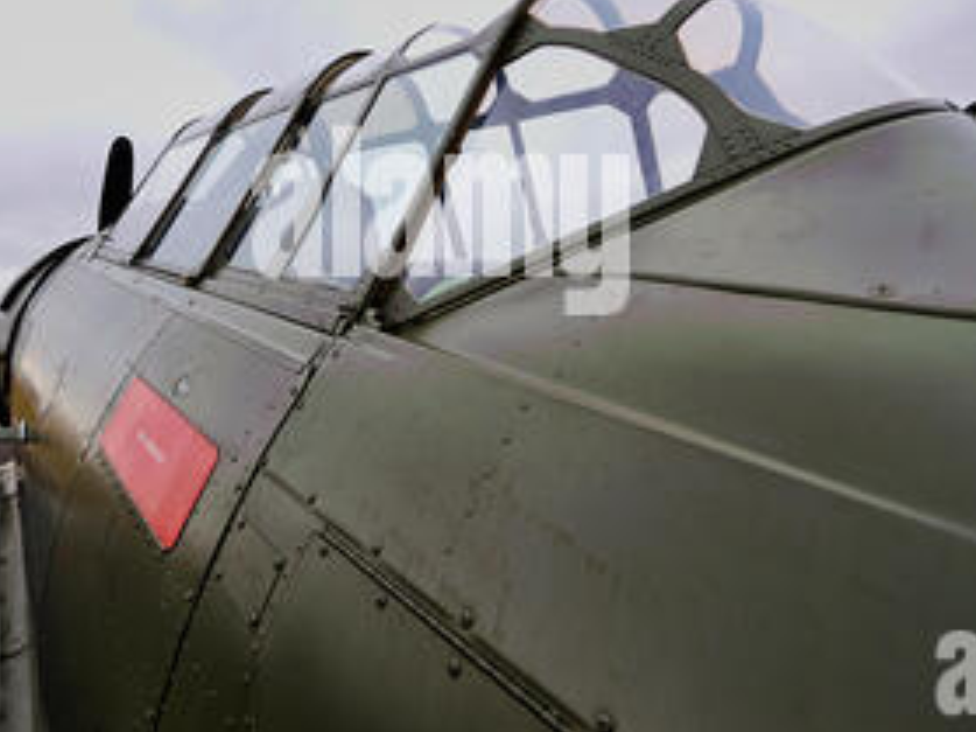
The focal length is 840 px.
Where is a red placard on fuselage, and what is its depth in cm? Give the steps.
Position in the image: (159, 460)
Edges: (134, 380), (180, 534)
Size in pixels = sqrt((180 - 134)**2 + (534 - 380)**2) = 161 px
Real size ~ 30.0 cm
Depth = focal length * real size / size in pixels = 840 * 30.0 / 161 = 156.5 cm
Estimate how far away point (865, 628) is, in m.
0.702
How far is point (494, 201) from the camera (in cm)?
150.0
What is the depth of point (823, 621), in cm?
72.0
